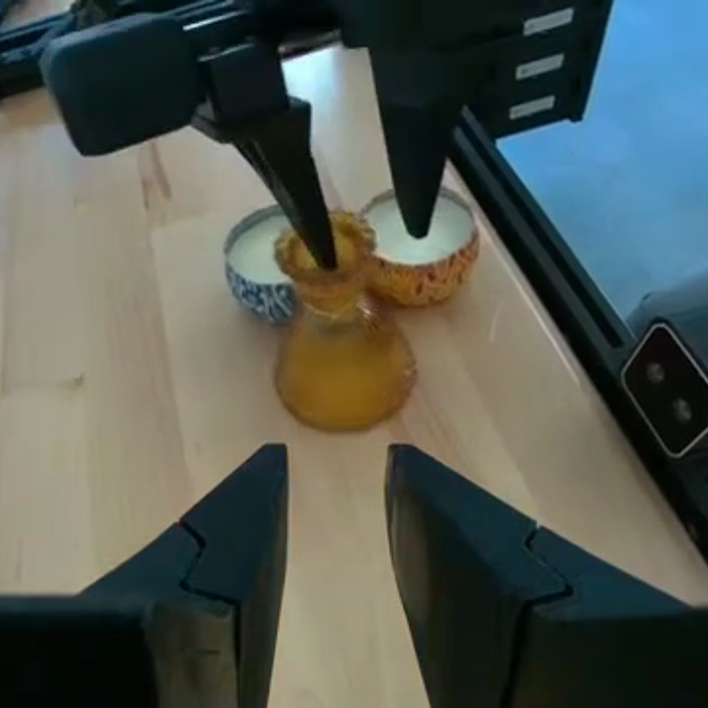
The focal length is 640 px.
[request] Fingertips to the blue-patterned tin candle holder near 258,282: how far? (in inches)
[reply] 8.1
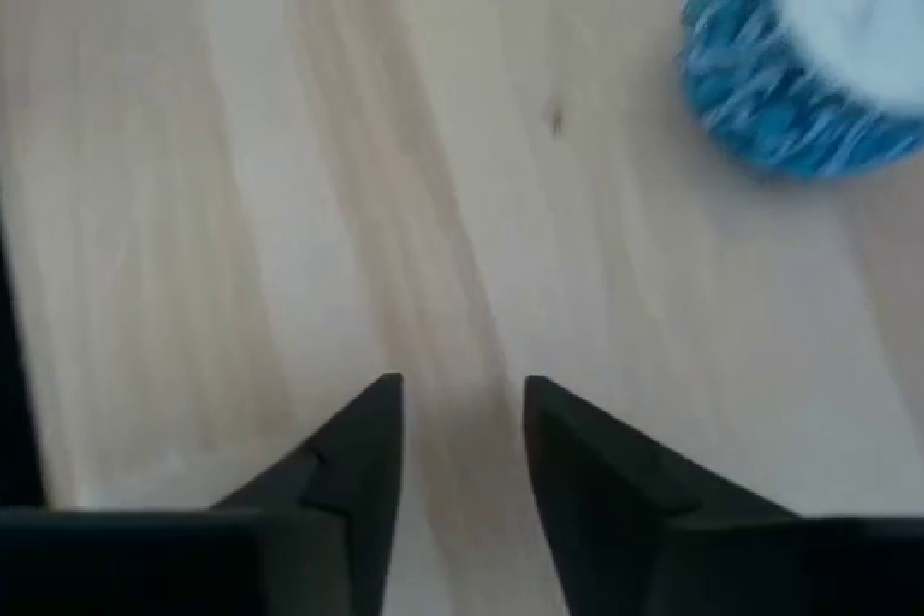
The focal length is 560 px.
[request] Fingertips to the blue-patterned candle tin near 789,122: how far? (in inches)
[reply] 3.4
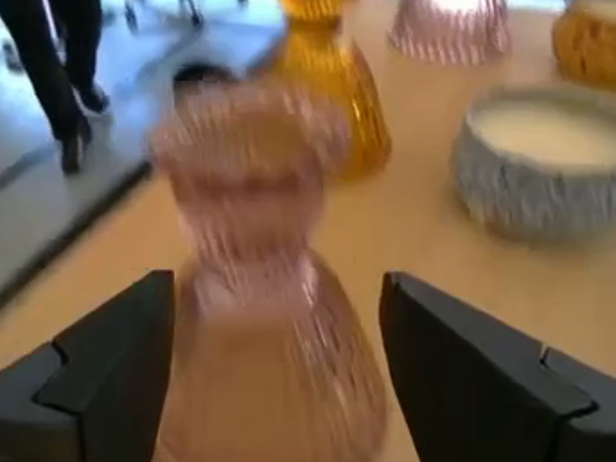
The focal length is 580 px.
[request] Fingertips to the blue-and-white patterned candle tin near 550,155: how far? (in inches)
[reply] 5.7
